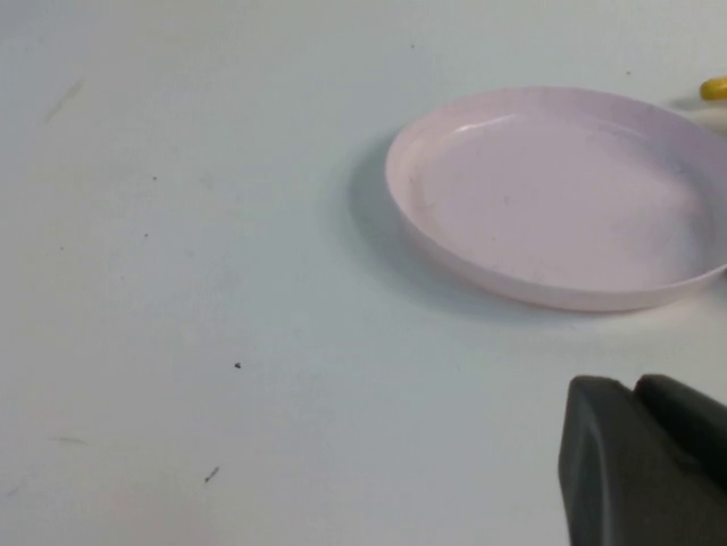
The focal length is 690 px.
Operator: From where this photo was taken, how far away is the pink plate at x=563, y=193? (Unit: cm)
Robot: 36.9 centimetres
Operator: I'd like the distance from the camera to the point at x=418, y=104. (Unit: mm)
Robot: 450 millimetres
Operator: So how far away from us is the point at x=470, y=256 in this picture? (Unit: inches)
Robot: 13.0 inches
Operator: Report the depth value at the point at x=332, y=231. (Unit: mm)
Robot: 349 millimetres
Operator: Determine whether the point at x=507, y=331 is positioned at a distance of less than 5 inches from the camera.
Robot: no
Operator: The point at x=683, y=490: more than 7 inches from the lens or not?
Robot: no
